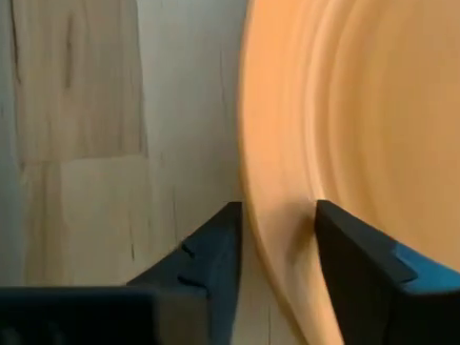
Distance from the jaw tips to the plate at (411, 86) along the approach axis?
2.1 centimeters
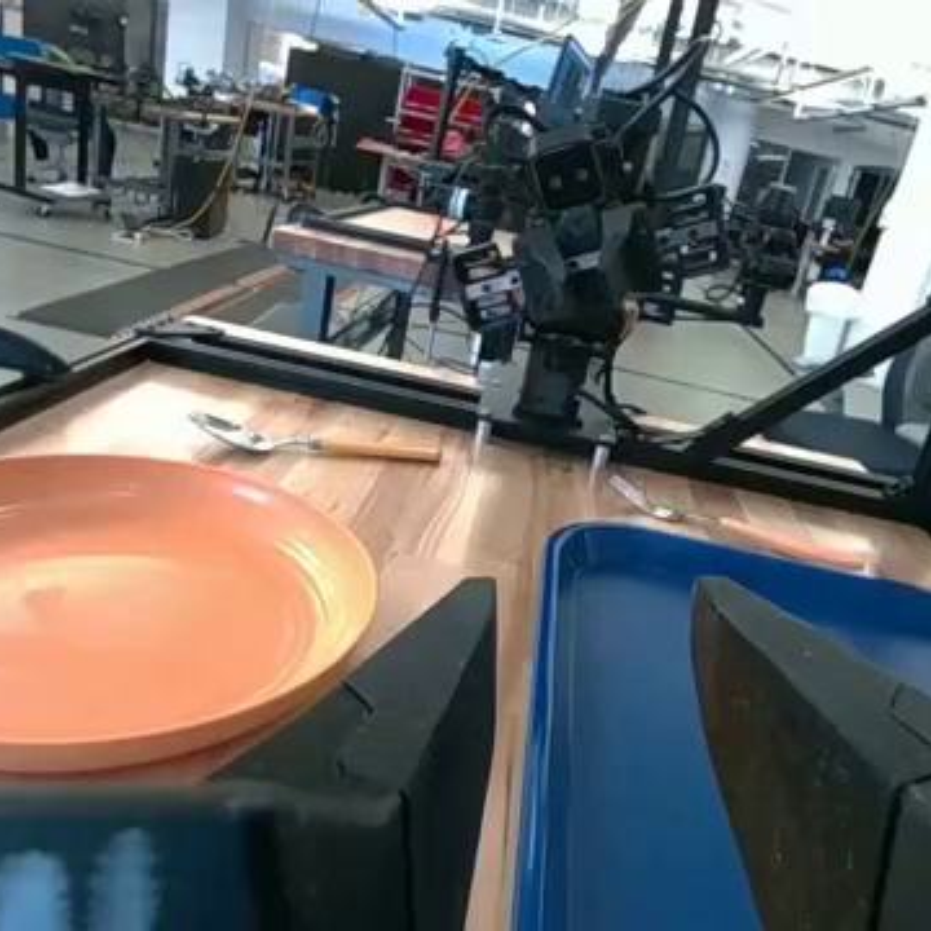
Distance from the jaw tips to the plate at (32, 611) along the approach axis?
24.6 centimeters
